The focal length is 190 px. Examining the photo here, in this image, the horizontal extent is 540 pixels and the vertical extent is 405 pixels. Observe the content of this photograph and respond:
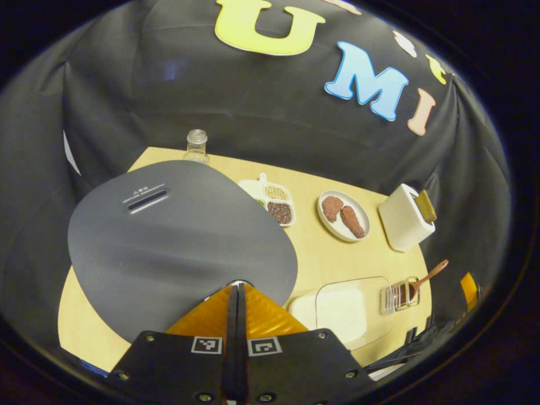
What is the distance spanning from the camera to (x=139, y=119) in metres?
0.509

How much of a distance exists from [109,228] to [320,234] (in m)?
0.549

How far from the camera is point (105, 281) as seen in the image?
0.109 metres

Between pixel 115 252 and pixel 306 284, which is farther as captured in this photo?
pixel 306 284

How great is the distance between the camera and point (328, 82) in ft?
1.680

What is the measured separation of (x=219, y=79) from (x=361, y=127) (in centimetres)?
59.7

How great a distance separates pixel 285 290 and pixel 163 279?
0.125 meters

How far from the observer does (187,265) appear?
0.156 m

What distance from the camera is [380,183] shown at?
0.948 metres

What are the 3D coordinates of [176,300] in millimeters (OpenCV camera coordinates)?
(-81, 104, 131)

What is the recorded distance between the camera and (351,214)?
66.3cm

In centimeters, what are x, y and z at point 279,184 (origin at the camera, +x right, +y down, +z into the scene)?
(3.6, -7.6, 68.7)

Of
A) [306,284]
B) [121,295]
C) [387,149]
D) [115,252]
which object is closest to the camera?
[121,295]

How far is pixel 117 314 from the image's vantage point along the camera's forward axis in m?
0.095

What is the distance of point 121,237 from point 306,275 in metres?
0.430

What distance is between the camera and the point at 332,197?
2.300 feet

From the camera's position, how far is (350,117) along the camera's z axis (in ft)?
2.075

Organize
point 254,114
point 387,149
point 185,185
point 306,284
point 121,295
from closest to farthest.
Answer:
point 121,295
point 185,185
point 306,284
point 254,114
point 387,149

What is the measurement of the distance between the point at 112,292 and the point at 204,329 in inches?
4.75

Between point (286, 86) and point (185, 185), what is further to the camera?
point (286, 86)

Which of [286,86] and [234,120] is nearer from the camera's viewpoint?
[286,86]

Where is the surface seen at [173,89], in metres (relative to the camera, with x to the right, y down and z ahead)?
(-0.308, -0.452, 0.456)

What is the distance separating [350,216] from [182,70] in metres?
0.833
